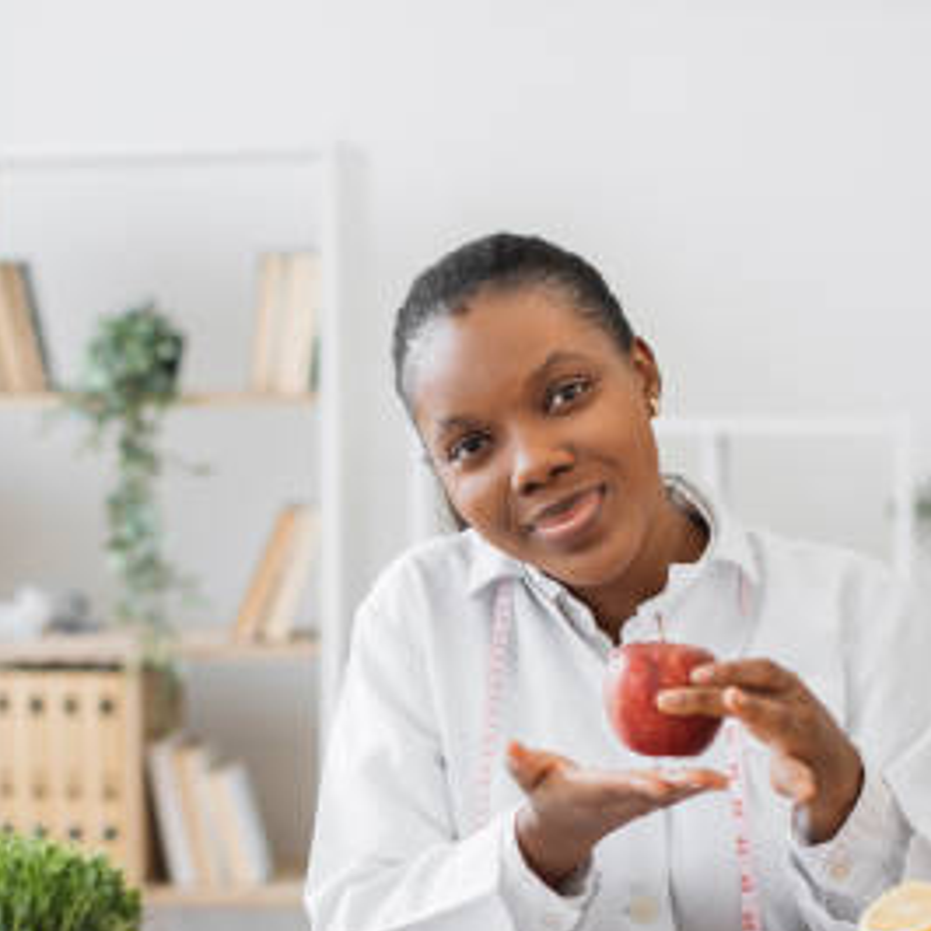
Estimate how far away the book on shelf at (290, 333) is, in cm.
413.7
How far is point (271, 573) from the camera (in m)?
4.191
